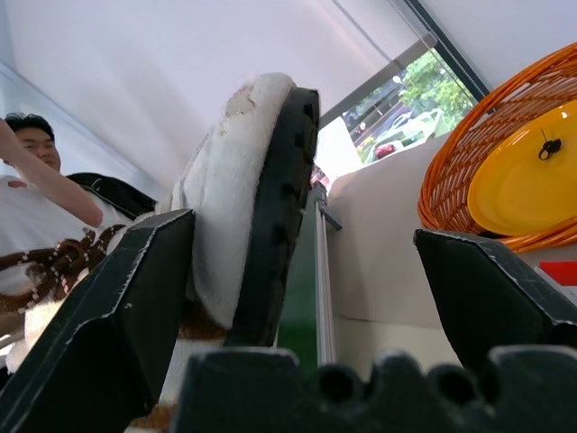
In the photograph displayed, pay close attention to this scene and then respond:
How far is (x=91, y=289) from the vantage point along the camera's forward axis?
6.1 cm

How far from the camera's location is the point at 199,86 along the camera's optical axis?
3.373 ft

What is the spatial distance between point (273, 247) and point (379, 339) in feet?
1.224

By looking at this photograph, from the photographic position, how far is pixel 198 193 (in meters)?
0.105

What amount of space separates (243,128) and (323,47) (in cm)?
80.3

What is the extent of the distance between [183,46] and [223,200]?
100.2 cm

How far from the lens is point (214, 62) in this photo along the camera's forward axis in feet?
3.134

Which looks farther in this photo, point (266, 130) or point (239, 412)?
point (266, 130)

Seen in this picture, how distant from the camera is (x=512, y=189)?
0.388 meters

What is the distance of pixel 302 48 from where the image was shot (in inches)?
32.94

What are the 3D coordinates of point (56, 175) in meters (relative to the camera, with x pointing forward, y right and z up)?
(0.913, -0.593, 0.103)

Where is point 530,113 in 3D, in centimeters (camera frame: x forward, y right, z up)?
(41.5, 28.8, 12.0)

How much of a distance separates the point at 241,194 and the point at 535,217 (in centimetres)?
34.9

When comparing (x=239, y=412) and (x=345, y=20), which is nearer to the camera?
(x=239, y=412)

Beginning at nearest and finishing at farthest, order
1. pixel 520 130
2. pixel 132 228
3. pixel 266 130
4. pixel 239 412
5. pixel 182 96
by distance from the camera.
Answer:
pixel 239 412 → pixel 132 228 → pixel 266 130 → pixel 520 130 → pixel 182 96

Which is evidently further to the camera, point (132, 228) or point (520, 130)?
point (520, 130)

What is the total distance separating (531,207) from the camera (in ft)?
1.160

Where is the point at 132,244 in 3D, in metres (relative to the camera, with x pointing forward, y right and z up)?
(0.072, -0.031, -0.006)

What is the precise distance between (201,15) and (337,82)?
0.377m

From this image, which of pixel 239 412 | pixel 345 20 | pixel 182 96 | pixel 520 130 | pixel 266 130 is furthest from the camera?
pixel 182 96

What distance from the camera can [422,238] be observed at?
104 millimetres

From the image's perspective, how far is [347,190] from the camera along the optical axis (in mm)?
839

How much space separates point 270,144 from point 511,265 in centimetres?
7.1
